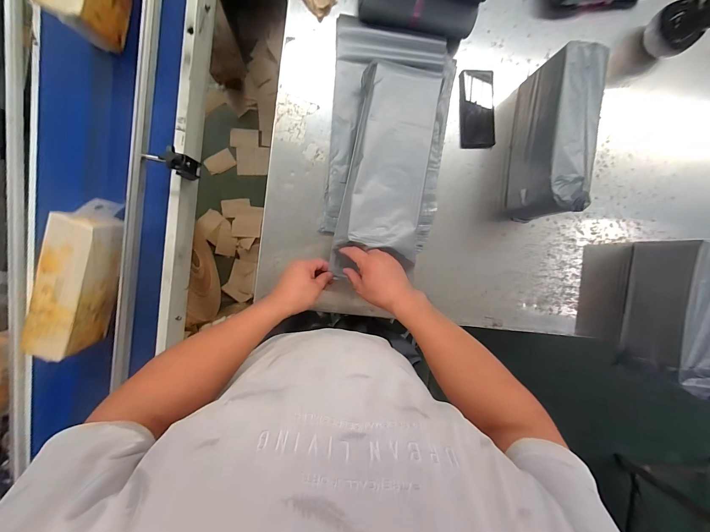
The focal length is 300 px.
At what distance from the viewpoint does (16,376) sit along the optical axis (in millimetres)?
800

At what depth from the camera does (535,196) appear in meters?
0.598

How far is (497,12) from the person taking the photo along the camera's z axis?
0.683 meters

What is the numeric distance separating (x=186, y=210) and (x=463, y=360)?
2.519ft

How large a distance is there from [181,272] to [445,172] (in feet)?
2.390

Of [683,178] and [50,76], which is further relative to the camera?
[683,178]

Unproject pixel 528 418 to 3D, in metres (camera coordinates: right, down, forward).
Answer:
(0.216, 0.189, 0.375)

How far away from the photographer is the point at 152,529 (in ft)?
0.583

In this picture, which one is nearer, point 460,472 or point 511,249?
point 460,472

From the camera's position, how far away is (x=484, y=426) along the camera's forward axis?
1.294 feet

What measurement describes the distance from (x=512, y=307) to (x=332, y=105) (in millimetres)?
608

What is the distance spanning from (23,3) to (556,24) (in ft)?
4.077

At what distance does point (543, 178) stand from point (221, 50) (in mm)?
1159

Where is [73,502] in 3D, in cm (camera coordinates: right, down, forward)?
(-18.6, 15.6, 19.9)

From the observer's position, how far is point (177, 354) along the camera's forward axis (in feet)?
1.273

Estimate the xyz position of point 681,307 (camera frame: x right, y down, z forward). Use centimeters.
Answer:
(68.1, 8.7, 62.8)

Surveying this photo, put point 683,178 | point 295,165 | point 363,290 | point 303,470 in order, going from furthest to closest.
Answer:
point 683,178 → point 295,165 → point 363,290 → point 303,470

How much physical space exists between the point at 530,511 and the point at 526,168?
1.993 ft

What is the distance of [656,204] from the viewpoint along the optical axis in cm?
75.9

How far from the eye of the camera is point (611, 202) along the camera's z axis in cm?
73.1

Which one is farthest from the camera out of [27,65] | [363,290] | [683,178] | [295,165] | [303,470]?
[683,178]

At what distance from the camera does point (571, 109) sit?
566mm

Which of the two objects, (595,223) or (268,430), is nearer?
(268,430)
